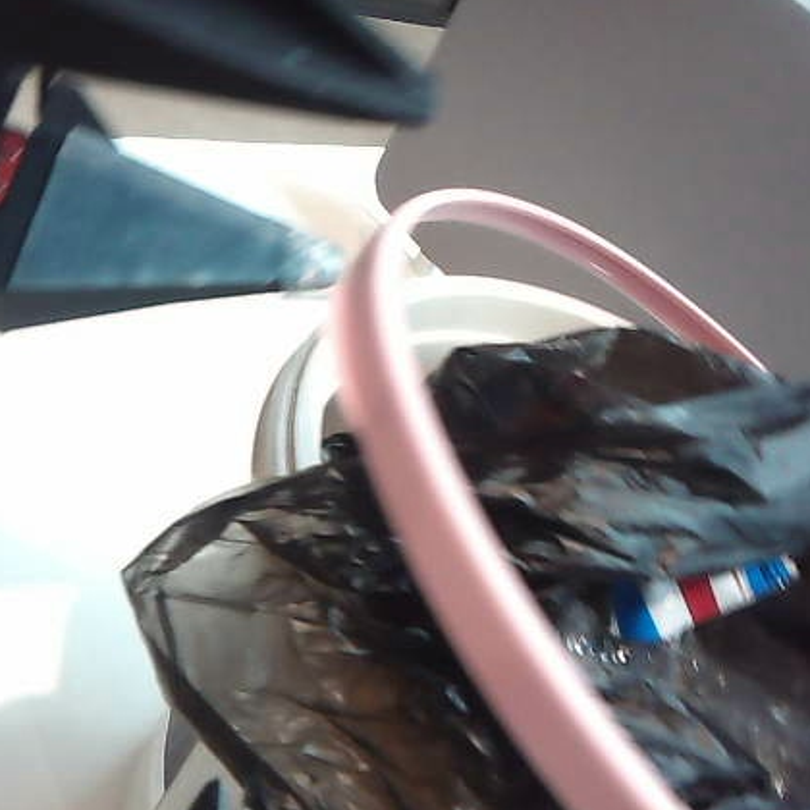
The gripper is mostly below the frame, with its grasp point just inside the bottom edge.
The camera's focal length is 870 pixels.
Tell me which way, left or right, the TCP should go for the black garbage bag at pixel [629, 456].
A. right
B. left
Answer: A
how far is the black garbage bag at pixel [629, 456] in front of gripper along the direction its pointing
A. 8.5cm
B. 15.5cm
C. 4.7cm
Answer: A
